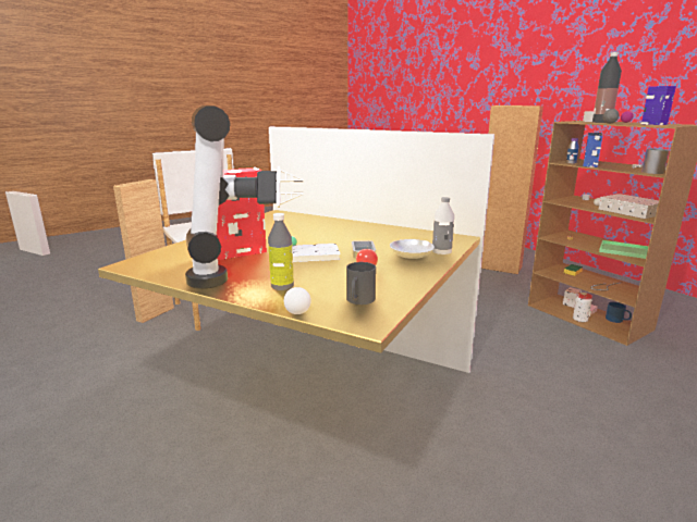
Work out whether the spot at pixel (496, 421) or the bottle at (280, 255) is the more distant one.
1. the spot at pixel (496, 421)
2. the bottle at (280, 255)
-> 1. the spot at pixel (496, 421)
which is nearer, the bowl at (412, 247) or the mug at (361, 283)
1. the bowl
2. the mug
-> 2. the mug
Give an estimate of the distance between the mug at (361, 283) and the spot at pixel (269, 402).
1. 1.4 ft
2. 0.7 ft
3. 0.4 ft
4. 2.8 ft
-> 4. 2.8 ft
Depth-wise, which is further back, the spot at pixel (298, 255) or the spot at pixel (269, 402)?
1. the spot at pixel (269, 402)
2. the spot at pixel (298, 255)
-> 1. the spot at pixel (269, 402)
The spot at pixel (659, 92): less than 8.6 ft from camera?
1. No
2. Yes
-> 2. Yes
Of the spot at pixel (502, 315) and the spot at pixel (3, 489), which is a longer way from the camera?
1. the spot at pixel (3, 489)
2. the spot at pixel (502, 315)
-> 2. the spot at pixel (502, 315)
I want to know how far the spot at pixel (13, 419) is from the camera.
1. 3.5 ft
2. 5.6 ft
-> 2. 5.6 ft
